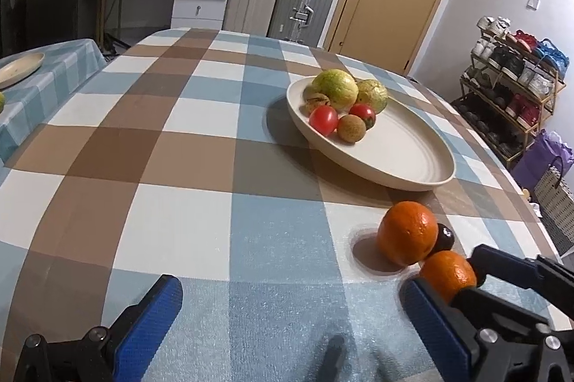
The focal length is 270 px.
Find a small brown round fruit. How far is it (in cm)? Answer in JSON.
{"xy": [351, 128], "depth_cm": 28.2}
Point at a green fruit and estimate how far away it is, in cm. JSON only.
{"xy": [337, 83], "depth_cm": 31.3}
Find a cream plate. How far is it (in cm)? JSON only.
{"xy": [400, 152], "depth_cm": 31.1}
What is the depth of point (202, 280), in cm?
15.3
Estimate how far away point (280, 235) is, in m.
0.193
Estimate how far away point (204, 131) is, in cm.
25.2
